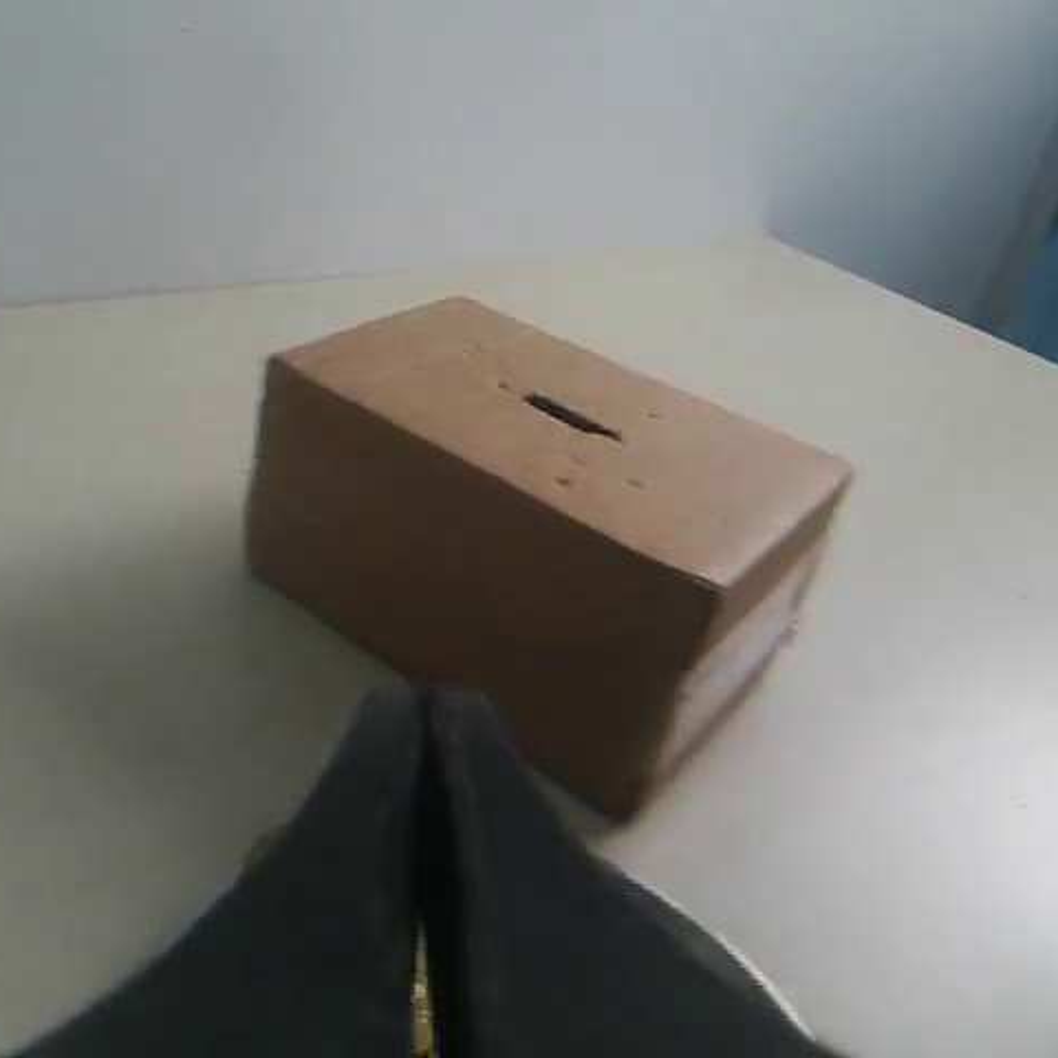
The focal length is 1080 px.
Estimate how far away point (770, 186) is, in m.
1.05
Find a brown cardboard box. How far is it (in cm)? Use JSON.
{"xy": [547, 530], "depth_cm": 36.2}
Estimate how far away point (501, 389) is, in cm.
43.6
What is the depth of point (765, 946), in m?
0.35
